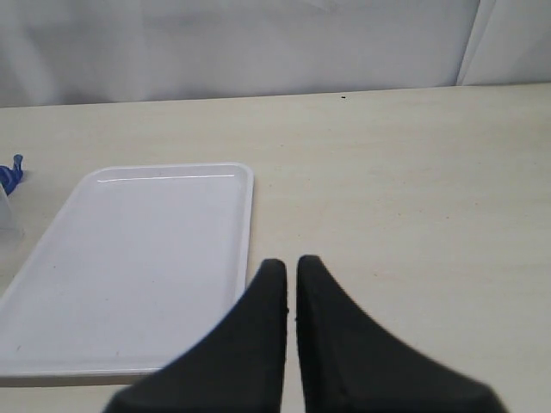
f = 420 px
Query: Estimate the camera's range to the point at [108, 299].
[1] 36 centimeters
[2] 67 centimeters
Result: 1
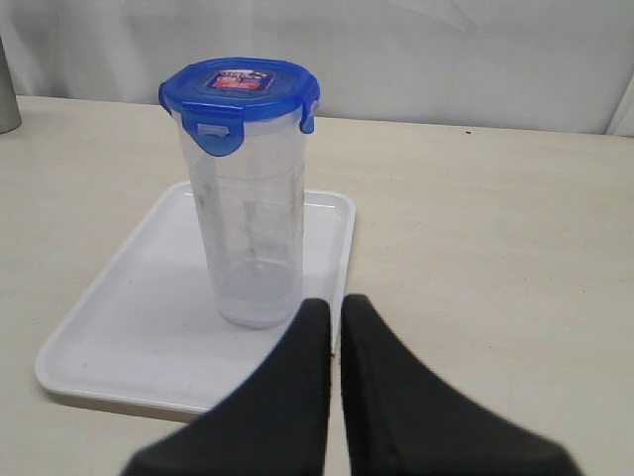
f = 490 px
Query: Estimate the camera's range to the point at [37, 152].
[1] 222 centimeters
[2] 61 centimeters
[3] 32 centimeters
[4] 116 centimeters
Result: 2
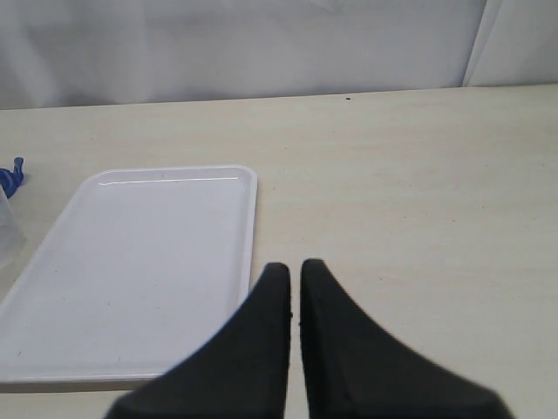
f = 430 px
Query: Estimate the camera's range to the point at [516, 401].
[1] 39 centimeters
[2] 13 centimeters
[3] 27 centimeters
[4] 19 centimeters
Result: 3
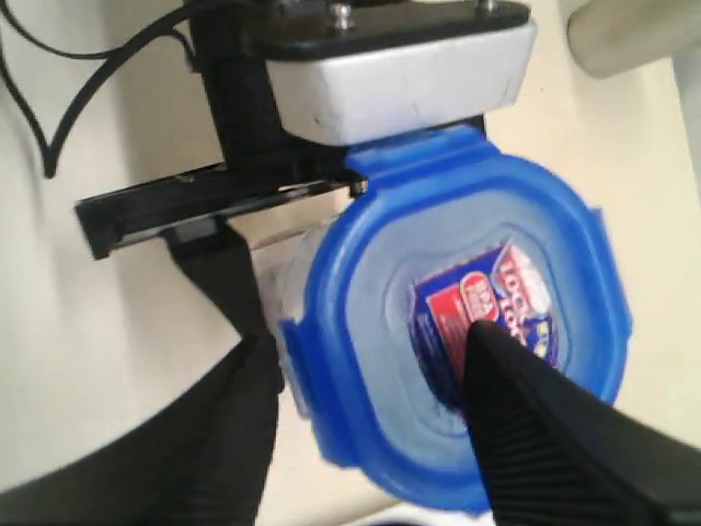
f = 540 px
Query: Estimate the camera's range to the point at [473, 330].
[1] 76 centimeters
[2] 40 centimeters
[3] 21 centimeters
[4] 11 centimeters
Result: 4
